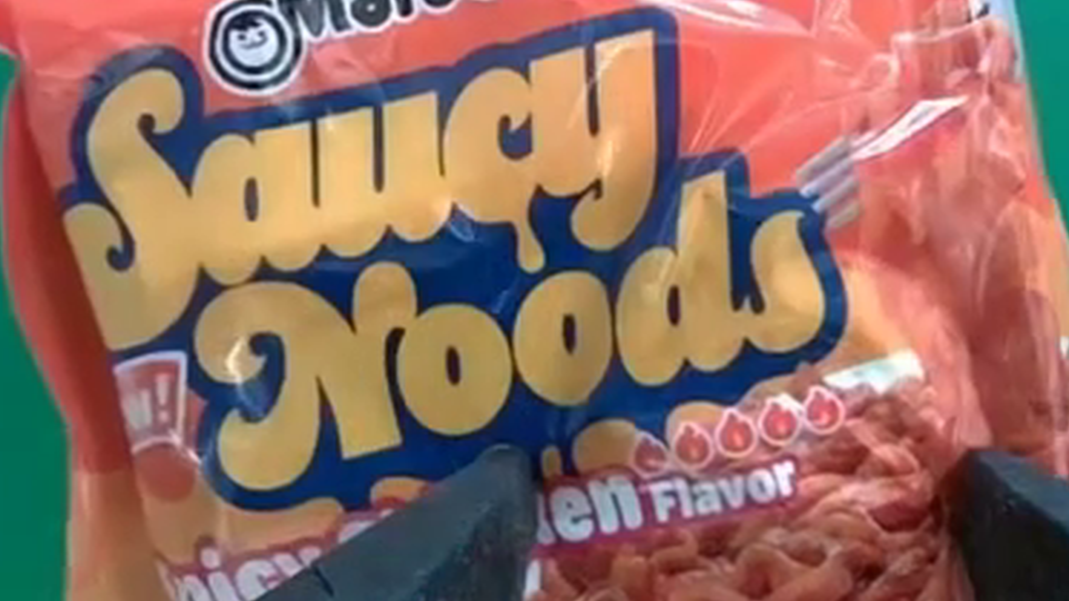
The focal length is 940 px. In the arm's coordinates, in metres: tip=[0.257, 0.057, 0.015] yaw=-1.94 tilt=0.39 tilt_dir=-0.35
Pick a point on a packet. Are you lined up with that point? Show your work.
Packet: pixel (446, 202)
Spot straight below the gripper: (768, 507)
Gap right in the image ≈ -0.037 m
Gap up in the image ≈ 0.034 m
Image right, in the arm's axes = (cos(yaw), sin(yaw)) = (cos(-1.94), sin(-1.94)) = (-0.361, -0.933)
Image up, in the arm's axes = (-sin(yaw), cos(yaw)) = (0.933, -0.361)
Move = gap right · image right + gap up · image up = -0.037 · (-0.361, -0.933) + 0.034 · (0.933, -0.361) = (0.045, 0.022) m
Target = tip + move = (0.257, 0.057) + (0.045, 0.022) = (0.302, 0.079) m
Length of the move = √(0.045² + 0.022²) = 0.050 m
Lined up (within 0.02 m)? 0.050 ≥ 0.02, so no
